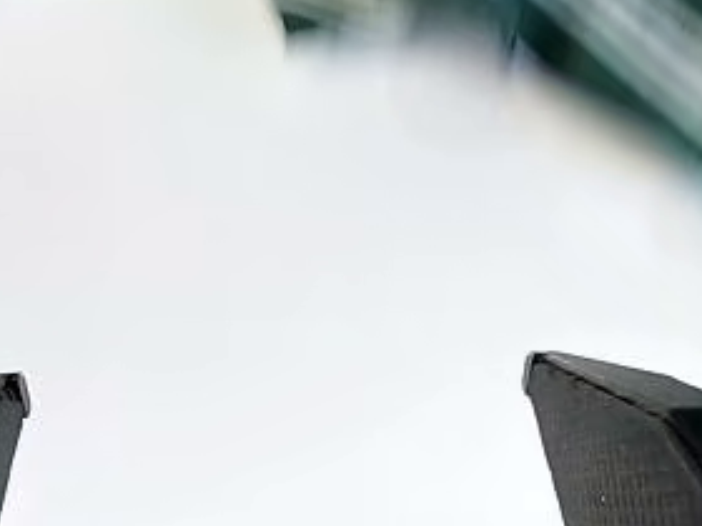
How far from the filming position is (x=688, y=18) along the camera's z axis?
159mm

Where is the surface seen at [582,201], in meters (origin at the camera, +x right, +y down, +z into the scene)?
(0.046, -0.012, 0.167)

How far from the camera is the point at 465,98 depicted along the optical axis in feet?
0.575

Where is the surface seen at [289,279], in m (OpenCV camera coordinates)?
(-0.016, 0.004, 0.193)

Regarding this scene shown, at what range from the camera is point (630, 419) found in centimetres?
7.7

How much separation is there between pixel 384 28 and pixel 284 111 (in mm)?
30

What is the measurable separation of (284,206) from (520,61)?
6.1cm

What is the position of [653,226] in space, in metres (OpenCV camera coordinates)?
(0.057, -0.006, 0.161)

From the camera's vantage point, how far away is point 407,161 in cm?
18.0

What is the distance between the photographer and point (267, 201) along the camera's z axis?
195 mm

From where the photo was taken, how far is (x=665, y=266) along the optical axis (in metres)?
0.160

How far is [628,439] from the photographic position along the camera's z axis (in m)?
0.078

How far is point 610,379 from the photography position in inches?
3.40

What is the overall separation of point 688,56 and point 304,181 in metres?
0.081

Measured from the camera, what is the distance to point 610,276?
164 mm
